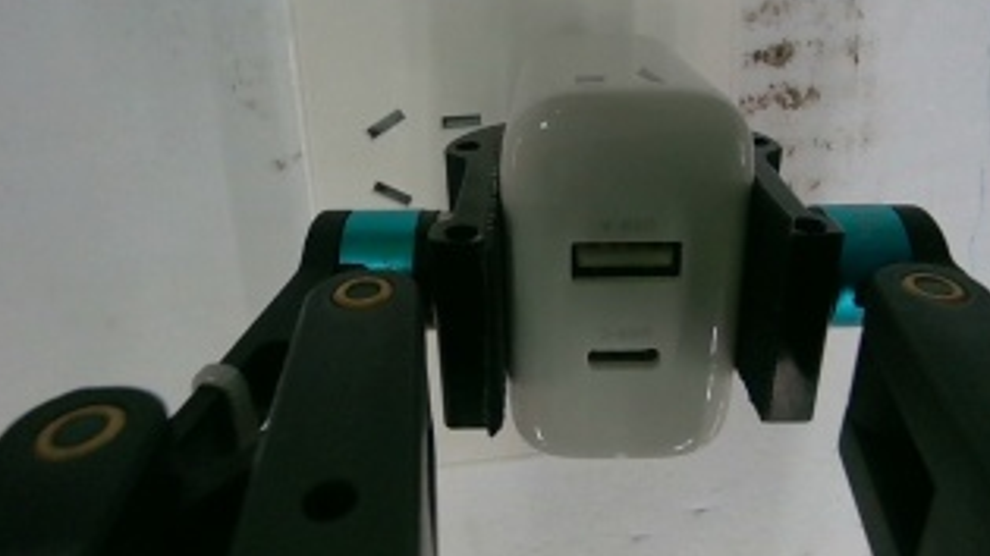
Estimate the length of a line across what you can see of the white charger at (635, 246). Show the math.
Actual span: about 3.1 cm
Edges: (510, 246), (743, 246)
Apparent span = 743 - 510 = 233 px
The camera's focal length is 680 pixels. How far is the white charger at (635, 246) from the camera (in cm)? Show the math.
Depth = focal length * actual span / apparent span = 680 * 3.1 / 233 = 9.0 cm
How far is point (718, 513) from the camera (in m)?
0.195
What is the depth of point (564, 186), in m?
0.087
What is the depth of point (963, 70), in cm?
17.3
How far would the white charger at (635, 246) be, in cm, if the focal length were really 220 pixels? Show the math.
Depth = focal length * actual span / apparent span = 220 * 3.1 / 233 = 2.9 cm
